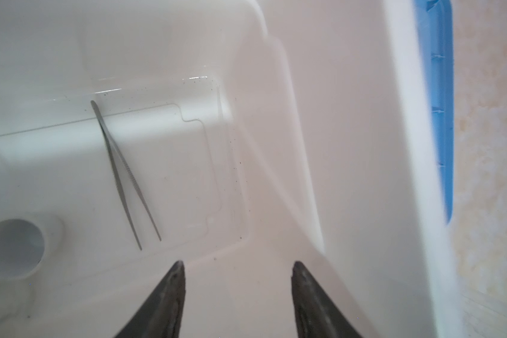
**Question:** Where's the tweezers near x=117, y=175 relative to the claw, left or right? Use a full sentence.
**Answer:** Relative to my fingers, the tweezers near x=117, y=175 is on my left.

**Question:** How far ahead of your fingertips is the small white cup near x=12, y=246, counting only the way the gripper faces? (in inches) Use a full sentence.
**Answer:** In the pointing direction, the distance still to close between the jaws and the small white cup near x=12, y=246 is 2.0 in.

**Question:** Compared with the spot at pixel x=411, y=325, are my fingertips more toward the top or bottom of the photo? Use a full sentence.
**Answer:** The fingertips are nearer the top of the photo than the spot at pixel x=411, y=325.

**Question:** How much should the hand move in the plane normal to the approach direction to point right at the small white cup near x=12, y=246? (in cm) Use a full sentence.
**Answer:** The in-plane displacement from the gripper axis to the small white cup near x=12, y=246 amounts to 17.4 cm left and 4.0 cm down.

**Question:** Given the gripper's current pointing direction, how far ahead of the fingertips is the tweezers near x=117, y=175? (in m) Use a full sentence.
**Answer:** Ignoring sideways offset, the tweezers near x=117, y=175 is ahead of the fingertips along the gripper's axis by 0.108 m.

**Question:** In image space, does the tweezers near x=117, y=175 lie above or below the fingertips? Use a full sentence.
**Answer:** In the image, the tweezers near x=117, y=175 is above the fingertips.

